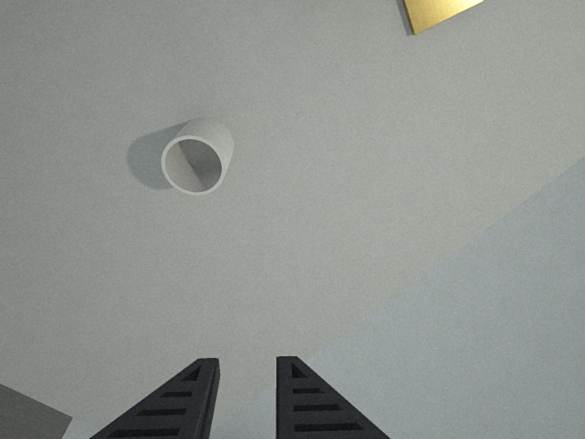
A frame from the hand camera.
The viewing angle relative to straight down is 29 deg.
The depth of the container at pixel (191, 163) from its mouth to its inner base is 6cm.
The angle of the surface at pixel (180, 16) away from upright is 90 deg.
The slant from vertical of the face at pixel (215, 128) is 1 deg.
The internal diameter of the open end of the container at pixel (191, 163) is 6cm.
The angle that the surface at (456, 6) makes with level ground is 0 deg.
